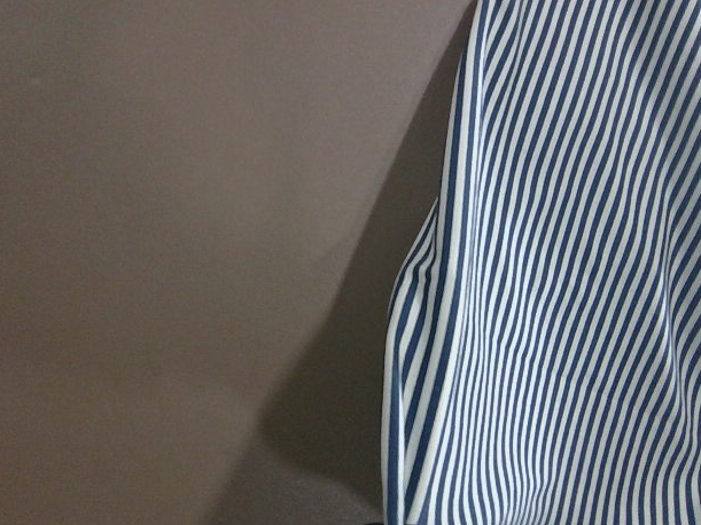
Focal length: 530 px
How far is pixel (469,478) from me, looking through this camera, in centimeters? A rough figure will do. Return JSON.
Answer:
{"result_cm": 22}
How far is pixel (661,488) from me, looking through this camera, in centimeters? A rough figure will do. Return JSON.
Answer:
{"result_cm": 25}
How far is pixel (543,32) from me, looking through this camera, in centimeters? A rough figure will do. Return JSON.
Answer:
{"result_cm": 26}
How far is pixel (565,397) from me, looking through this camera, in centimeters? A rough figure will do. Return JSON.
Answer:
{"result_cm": 25}
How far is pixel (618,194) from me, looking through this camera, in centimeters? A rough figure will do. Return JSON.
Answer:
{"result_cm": 26}
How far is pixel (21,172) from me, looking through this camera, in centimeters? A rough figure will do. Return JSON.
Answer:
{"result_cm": 21}
